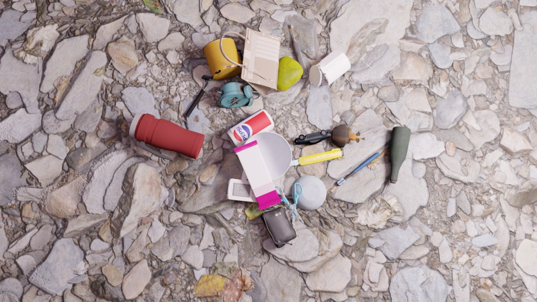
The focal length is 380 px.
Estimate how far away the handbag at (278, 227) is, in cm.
111.2
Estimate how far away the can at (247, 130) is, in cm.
114.3
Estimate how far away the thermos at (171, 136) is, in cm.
110.9
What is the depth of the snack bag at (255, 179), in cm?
109.0
